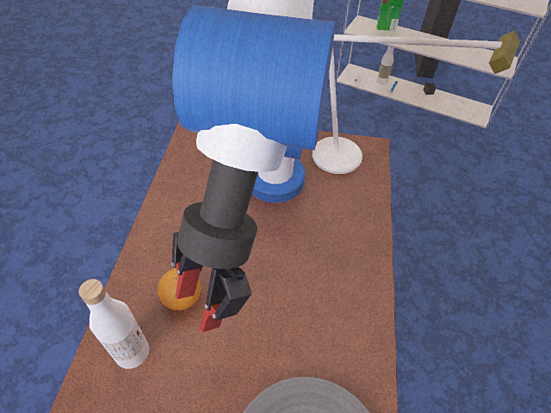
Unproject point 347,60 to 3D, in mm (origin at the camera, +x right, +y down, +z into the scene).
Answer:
(414, -840, 2454)

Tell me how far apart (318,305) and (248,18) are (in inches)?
23.45

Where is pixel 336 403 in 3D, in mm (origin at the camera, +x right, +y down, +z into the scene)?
(99, 321, 692)

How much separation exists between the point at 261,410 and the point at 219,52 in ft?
1.872

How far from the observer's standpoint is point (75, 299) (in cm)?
148.4

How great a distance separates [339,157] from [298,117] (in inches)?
28.62

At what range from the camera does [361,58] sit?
2.469 meters

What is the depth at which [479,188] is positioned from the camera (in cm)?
185.3

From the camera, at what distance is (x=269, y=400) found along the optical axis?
0.689m

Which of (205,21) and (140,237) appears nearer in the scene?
(205,21)

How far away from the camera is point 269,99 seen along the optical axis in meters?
0.325

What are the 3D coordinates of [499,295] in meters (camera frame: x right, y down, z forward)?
(0.806, 0.320, 1.532)

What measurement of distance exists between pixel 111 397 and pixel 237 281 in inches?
17.33

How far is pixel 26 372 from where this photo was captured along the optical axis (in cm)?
132.7

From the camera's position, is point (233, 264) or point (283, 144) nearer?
point (283, 144)

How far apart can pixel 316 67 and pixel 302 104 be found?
0.093 ft

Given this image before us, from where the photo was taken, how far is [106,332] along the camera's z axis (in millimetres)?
619

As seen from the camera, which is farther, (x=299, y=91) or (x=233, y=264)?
(x=233, y=264)

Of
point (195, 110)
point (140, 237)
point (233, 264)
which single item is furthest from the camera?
point (140, 237)

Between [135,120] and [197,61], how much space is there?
6.205ft

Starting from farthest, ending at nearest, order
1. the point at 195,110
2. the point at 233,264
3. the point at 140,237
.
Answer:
the point at 140,237 > the point at 233,264 > the point at 195,110

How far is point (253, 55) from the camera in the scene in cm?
31.8

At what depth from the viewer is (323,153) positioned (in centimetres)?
104.9
